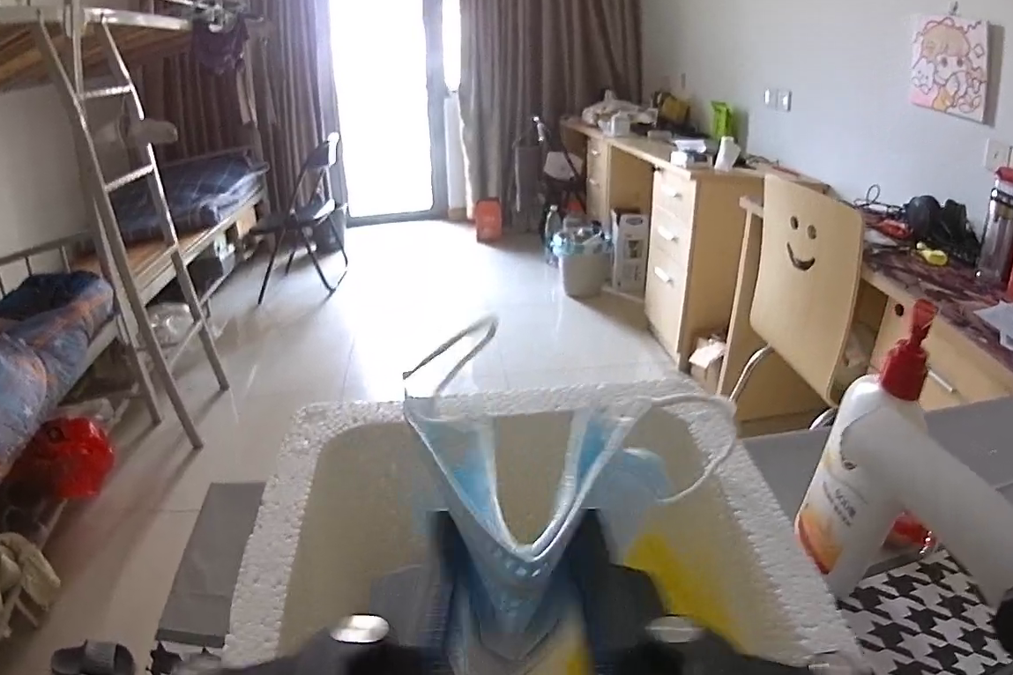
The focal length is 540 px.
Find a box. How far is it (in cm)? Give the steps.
Location: (630, 227)
Opposite edges: (629, 293), (631, 211)
Size in pixels = √((631 − 629)² + (293 − 211)²) = 82 px
Real size ≈ 38.7 cm
Distance = focal length × real size ÷ size in pixels = 540 × 38.7 ÷ 82 = 254.9 cm
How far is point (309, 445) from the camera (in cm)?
19.1
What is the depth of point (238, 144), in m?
2.89
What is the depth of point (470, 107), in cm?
312.5
